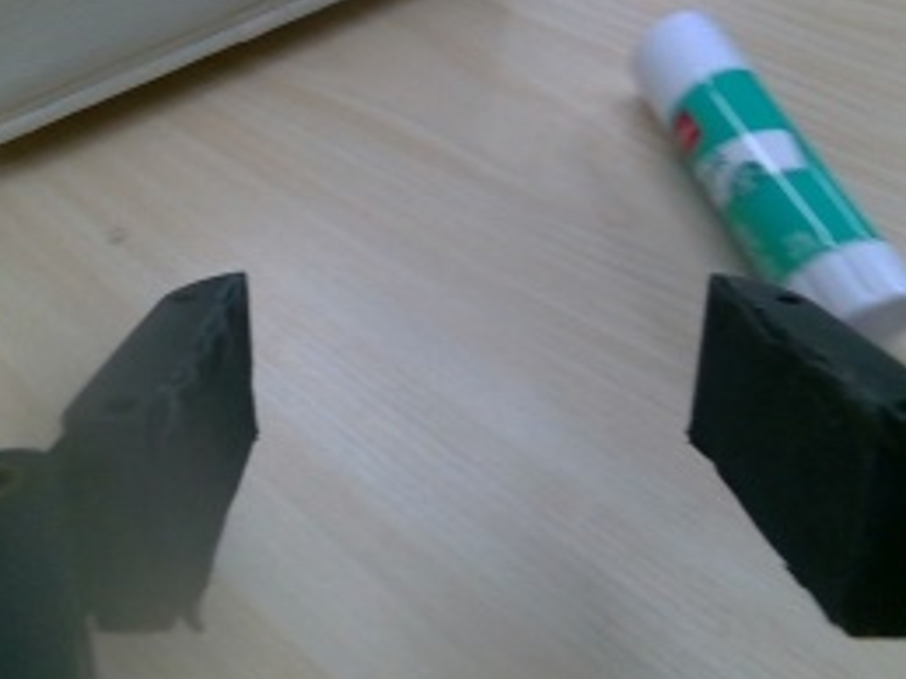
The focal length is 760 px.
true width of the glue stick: 1.0 inches
